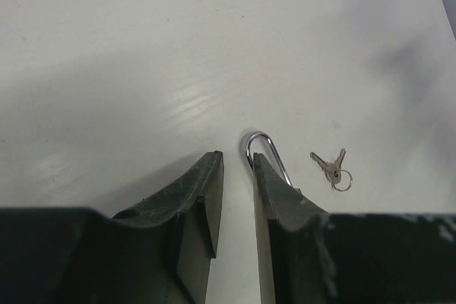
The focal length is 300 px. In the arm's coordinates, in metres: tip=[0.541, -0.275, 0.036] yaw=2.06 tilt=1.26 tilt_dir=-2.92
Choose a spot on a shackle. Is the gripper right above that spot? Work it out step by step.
Shackle: at (258, 146)
Going straight down, the gripper lands at: (214, 161)
Offset right in the picture: about 0.032 m
Offset up in the picture: about 0.013 m
Picture right, in the arm's axes = (cos(yaw), sin(yaw)) = (cos(2.06), sin(2.06)) = (-0.470, 0.883)
Picture up, in the arm's axes = (-sin(yaw), cos(yaw)) = (-0.883, -0.470)
Move = offset right * picture right + offset up * picture up = 0.032 * (-0.470, 0.883) + 0.013 * (-0.883, -0.470) = (-0.027, 0.022) m
Target = tip + move = (0.541, -0.275) + (-0.027, 0.022) = (0.514, -0.253) m
Length of the move = sqrt((-0.027)^2 + 0.022^2) = 0.035 m
Lined up (within 0.02 m)? 0.035 >= 0.02, so no
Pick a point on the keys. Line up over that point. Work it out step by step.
Keys: at (334, 167)
Going straight down, the gripper lands at: (214, 161)
Offset right in the picture: about 0.112 m
Offset up in the picture: about 0.007 m (measured in the arm's xy plane; from this camera angle, the point appears below the landing spot)
Picture right, in the arm's axes = (cos(yaw), sin(yaw)) = (cos(2.06), sin(2.06)) = (-0.470, 0.883)
Picture up, in the arm's axes = (-sin(yaw), cos(yaw)) = (-0.883, -0.470)
Move = offset right * picture right + offset up * picture up = 0.112 * (-0.470, 0.883) + 0.007 * (-0.883, -0.470) = (-0.059, 0.096) m
Target = tip + move = (0.541, -0.275) + (-0.059, 0.096) = (0.482, -0.179) m
Length of the move = sqrt((-0.059)^2 + 0.096^2) = 0.113 m
Lined up before moving (within 0.02 m)? 0.113 >= 0.02, so no
